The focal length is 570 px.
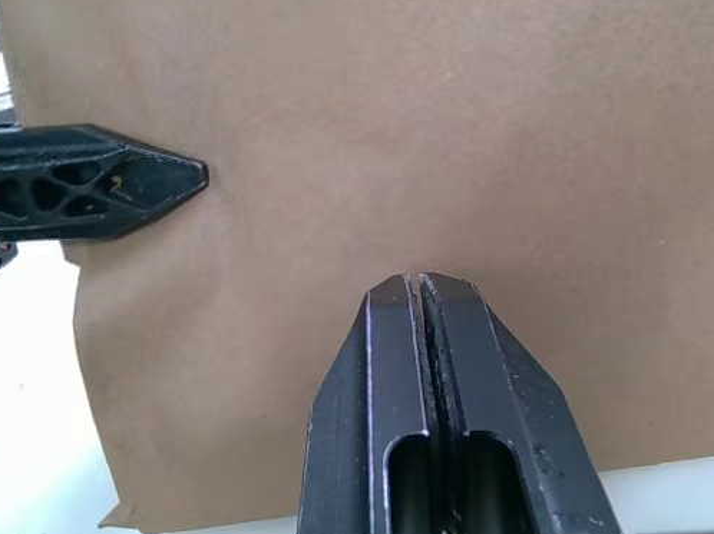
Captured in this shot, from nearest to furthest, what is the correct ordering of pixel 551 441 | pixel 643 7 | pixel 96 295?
pixel 551 441
pixel 643 7
pixel 96 295

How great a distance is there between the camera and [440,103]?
0.323 feet

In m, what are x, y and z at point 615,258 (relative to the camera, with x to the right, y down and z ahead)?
(0.046, -0.002, 0.099)

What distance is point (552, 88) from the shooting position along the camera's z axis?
94mm

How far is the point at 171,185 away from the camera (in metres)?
0.116

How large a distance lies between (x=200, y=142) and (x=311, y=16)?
35 mm

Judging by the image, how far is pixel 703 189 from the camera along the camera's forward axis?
95 mm

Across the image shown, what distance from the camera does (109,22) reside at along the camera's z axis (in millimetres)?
112

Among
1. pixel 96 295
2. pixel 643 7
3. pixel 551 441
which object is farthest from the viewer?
pixel 96 295

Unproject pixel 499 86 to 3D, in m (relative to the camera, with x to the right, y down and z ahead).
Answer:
(0.024, -0.031, 0.096)

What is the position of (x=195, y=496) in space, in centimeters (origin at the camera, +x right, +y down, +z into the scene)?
(-3.8, 5.4, 13.3)

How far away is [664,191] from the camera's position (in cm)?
9.5

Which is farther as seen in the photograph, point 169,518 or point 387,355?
point 169,518

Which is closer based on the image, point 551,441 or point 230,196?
point 551,441

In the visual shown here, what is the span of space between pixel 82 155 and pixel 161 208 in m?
0.019

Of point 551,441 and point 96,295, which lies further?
point 96,295

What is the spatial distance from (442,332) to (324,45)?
0.058 meters

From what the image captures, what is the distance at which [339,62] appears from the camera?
0.101 m

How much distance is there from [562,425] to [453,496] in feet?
0.048

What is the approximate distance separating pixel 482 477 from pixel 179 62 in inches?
3.71

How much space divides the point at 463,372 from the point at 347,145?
53 millimetres

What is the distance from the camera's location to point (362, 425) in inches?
2.55

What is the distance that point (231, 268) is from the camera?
119 mm
